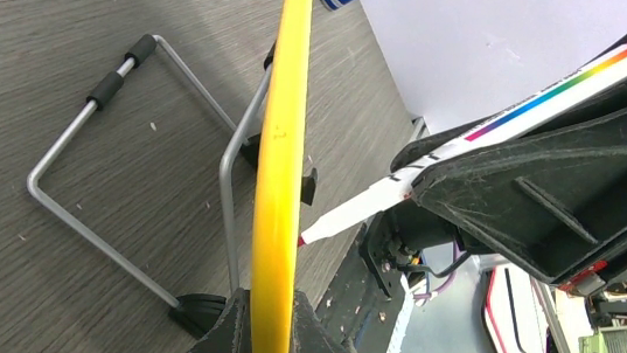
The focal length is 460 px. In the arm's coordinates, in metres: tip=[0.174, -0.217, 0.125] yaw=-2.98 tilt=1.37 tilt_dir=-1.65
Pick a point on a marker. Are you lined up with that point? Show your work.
Marker: at (624, 61)
Spot straight below the gripper: (81, 340)
Offset right in the image ≈ 0.047 m
Offset up in the image ≈ 0.067 m
Image right, in the arm's axes = (cos(yaw), sin(yaw)) = (cos(-2.98), sin(-2.98)) = (-0.987, -0.161)
Image up, in the arm's axes = (-sin(yaw), cos(yaw)) = (0.161, -0.987)
Move = offset right × image right + offset up × image up = 0.047 × (-0.987, -0.161) + 0.067 × (0.161, -0.987) = (-0.036, -0.074) m
Goal = tip + move = (0.174, -0.217) + (-0.036, -0.074) = (0.138, -0.291) m
Length of the move = √((-0.036)² + (-0.074)²) = 0.082 m
Lined up (within 0.02 m)? 0.082 ≥ 0.02, so no
